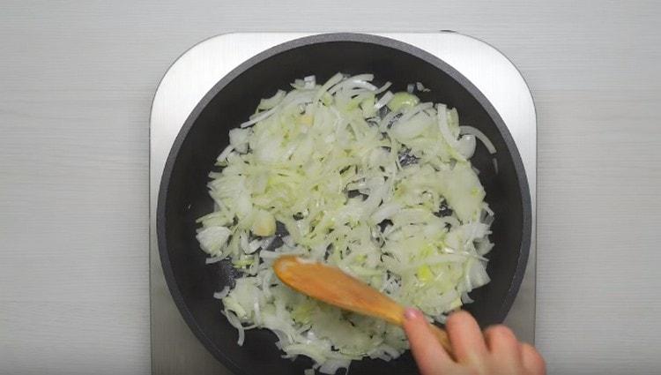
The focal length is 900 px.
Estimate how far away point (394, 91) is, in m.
0.727
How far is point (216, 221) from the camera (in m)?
0.717
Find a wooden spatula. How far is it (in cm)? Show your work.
Location: (344, 292)
Endpoints: (275, 262), (451, 347)
Size in pixels = √((451 - 275)² + (347 - 262)²) = 195 px
Real size ≈ 14.0 cm
Distance = focal length × real size / size in pixels = 900 × 14.0 / 195 = 64.6 cm
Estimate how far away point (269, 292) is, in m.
0.707
